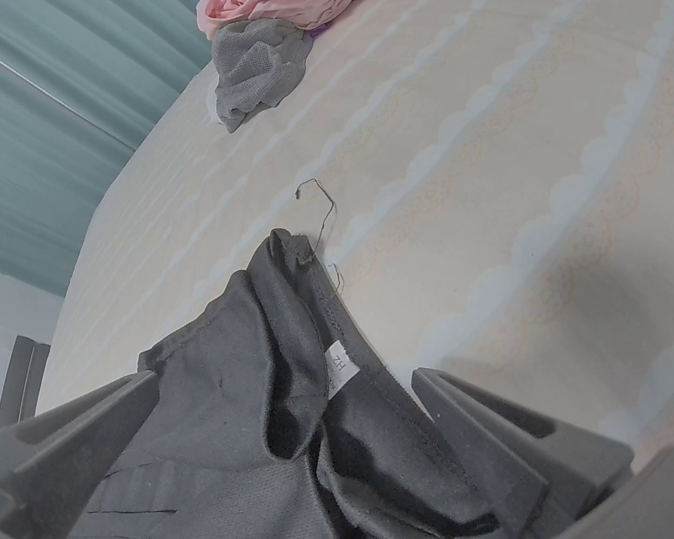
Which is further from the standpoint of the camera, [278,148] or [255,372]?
[278,148]

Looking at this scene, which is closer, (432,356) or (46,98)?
(432,356)

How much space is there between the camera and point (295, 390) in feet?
0.429

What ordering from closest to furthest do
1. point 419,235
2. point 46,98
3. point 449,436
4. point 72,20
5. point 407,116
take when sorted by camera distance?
1. point 449,436
2. point 419,235
3. point 407,116
4. point 72,20
5. point 46,98

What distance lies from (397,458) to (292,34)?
45.6 cm

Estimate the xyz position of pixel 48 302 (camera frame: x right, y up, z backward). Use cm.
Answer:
(-237.7, -36.6, -156.3)

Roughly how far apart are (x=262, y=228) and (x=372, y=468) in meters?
0.178

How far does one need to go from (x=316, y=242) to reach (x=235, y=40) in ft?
0.986

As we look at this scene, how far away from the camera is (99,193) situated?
1305 mm

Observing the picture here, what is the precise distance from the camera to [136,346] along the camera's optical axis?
263 millimetres

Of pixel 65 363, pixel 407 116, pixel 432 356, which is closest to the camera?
pixel 432 356

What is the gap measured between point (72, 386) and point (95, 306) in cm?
16.7

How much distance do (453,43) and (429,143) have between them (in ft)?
0.356

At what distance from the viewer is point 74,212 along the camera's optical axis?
4.291ft

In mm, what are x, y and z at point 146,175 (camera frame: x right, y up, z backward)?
(-476, 232, -570)

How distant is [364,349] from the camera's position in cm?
13.6

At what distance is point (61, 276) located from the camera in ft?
5.237

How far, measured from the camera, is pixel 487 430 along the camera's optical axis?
0.063 metres

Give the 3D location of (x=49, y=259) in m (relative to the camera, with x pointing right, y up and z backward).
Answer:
(-2.195, 0.009, -1.443)

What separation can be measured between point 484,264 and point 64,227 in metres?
2.304

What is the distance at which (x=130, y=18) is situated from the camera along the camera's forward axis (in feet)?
2.365

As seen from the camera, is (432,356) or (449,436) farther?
(432,356)

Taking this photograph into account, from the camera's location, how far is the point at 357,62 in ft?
0.777
